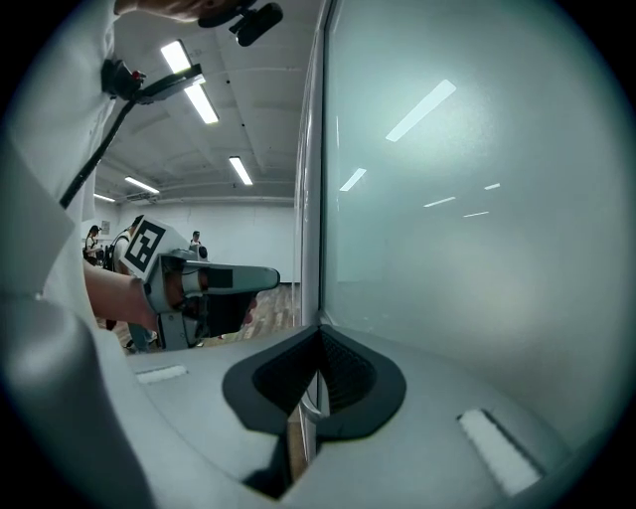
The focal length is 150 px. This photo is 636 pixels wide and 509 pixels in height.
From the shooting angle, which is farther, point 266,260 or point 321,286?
point 266,260

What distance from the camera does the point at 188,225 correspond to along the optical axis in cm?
414.5

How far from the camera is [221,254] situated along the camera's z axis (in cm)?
438.2

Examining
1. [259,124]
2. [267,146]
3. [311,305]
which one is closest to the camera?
[311,305]

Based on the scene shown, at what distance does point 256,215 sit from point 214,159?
243.4 cm

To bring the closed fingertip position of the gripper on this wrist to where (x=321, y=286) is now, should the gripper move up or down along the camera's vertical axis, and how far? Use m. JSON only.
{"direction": "down", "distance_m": 0.049}

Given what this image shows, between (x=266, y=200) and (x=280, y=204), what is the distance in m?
0.49

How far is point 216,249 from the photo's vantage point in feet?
14.27

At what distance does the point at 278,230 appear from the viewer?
4872 millimetres

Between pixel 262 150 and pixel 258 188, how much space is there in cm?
126.2

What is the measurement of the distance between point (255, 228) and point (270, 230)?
0.50 metres

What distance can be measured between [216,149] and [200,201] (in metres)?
1.82

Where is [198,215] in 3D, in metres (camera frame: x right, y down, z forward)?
(-4.197, -1.202, 4.226)

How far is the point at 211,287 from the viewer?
15.0 centimetres

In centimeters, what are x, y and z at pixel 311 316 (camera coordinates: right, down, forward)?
(-2.5, 18.2, 38.8)

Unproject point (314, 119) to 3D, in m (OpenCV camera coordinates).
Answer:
(-0.020, -0.429, 0.399)

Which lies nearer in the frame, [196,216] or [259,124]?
[259,124]

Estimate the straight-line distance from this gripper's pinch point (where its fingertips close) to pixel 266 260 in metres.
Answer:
4.96

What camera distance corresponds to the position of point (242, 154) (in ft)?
13.03

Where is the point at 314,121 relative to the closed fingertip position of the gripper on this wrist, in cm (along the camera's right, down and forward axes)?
(-1.3, -47.1, 29.2)

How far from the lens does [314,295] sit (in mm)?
391

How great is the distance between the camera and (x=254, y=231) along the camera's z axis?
4673 mm

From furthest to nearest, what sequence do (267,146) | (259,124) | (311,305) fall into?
(267,146)
(259,124)
(311,305)

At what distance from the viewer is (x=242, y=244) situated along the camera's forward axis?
456.4 cm

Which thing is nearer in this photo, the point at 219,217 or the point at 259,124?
the point at 259,124

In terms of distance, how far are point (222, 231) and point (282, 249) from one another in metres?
2.14
